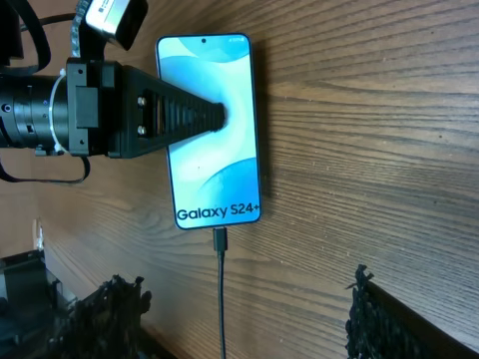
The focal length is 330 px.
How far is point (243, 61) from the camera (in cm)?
25.7
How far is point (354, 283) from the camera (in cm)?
25.7
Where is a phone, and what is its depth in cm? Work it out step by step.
Position in the image: (204, 61)
Edges: (202, 35), (219, 225)
Apparent size = sqrt((219 - 202)^2 + (225 - 35)^2) = 191 px
True size ≈ 15.3 cm
Distance from the camera = focal length * true size / apparent size = 330 * 15.3 / 191 = 26.4 cm
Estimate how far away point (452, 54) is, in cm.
19.3
